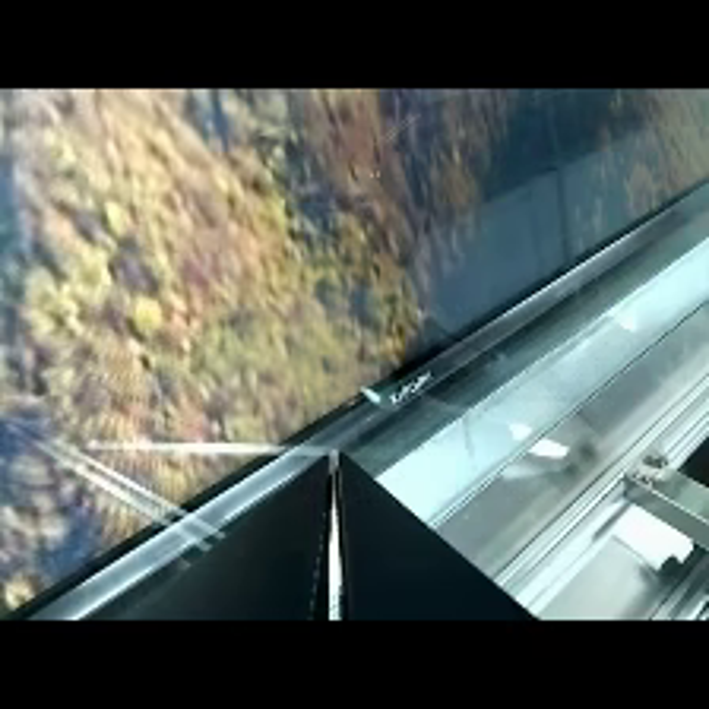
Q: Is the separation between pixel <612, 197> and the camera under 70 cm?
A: yes
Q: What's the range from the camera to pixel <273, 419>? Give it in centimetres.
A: Somewhere near 30.7 cm.
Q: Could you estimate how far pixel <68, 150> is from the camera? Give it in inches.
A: Close to 9.3 in.
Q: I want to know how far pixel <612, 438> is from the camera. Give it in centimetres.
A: The depth is 43.5 cm.
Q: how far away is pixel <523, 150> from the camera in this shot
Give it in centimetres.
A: About 38.1 cm.
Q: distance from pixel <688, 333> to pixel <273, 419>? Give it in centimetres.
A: Best guess: 30.6 cm.
